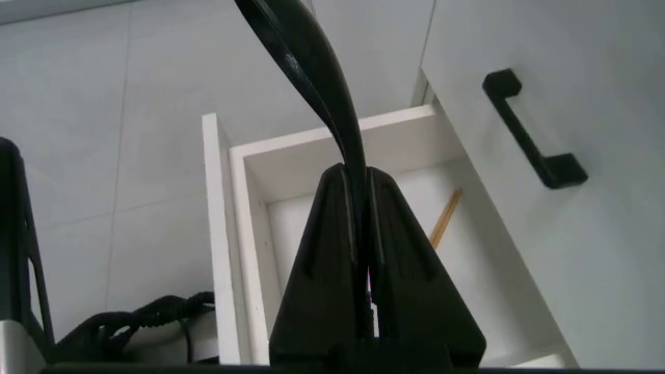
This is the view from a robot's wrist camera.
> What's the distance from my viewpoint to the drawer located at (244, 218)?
0.398 m
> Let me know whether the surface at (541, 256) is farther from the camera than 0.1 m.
yes
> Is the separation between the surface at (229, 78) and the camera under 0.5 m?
no
